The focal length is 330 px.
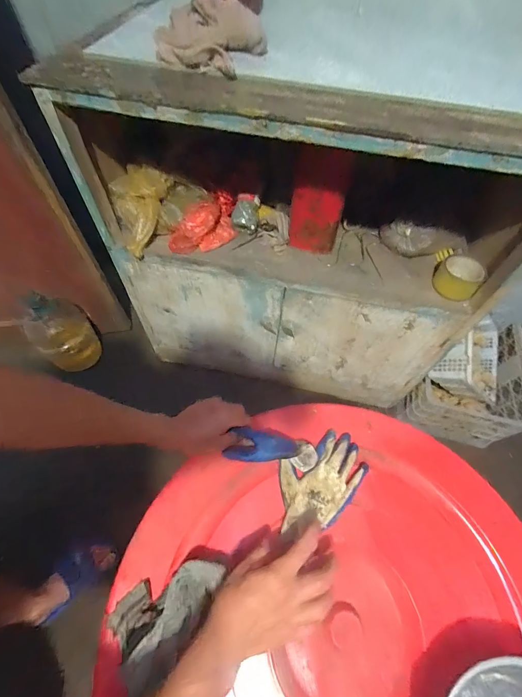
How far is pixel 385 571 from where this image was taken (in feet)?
1.601

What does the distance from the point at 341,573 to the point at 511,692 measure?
0.235 m

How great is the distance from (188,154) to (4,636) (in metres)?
1.270

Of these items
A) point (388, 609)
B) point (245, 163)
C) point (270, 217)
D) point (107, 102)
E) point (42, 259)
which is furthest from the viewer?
point (42, 259)

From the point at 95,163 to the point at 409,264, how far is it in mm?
748

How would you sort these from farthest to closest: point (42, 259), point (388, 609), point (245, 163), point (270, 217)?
point (42, 259), point (270, 217), point (245, 163), point (388, 609)

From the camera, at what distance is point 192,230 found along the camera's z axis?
2.542ft

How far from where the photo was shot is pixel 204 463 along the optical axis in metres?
0.548

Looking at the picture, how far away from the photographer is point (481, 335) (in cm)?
114.2

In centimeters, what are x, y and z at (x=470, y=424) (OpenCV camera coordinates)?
(68.2, 24.9, 105.1)

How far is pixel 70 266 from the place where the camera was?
1049 mm

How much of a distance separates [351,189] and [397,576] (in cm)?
73.0

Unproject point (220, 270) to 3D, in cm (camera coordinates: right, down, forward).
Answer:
(-9.6, -18.9, 78.6)

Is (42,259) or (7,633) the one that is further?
(42,259)

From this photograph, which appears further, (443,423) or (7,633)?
(443,423)

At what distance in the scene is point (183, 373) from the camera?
1516 mm

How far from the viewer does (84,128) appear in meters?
0.711

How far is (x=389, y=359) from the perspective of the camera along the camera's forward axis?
92.2 cm

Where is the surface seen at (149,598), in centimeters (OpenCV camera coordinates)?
(-15.4, 34.6, 45.2)

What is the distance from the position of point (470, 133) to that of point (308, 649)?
2.472 feet

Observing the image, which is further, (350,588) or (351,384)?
(351,384)

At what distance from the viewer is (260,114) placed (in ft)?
1.589

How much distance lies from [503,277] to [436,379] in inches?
16.89
